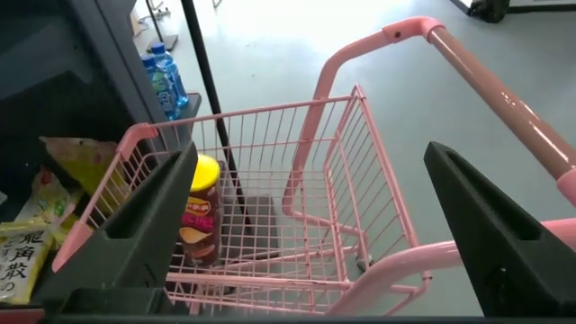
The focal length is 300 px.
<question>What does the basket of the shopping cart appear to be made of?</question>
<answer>It appears to be made of coated metal wire.</answer>
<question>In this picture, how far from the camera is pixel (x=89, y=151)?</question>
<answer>Estimated at 50.8 centimeters.</answer>
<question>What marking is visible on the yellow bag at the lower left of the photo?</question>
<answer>The bag bears dark printed characters on a pale panel.</answer>
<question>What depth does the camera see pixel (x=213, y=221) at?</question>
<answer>It's about 37.5 centimeters away.</answer>
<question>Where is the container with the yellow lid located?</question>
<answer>Inside the pink cart</answer>
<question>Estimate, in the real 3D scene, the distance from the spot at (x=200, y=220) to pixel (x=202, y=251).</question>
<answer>Around 6.5 centimeters.</answer>
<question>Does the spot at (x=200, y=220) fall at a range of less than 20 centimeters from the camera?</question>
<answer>no</answer>
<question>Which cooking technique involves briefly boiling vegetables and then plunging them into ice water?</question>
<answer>Blanching</answer>
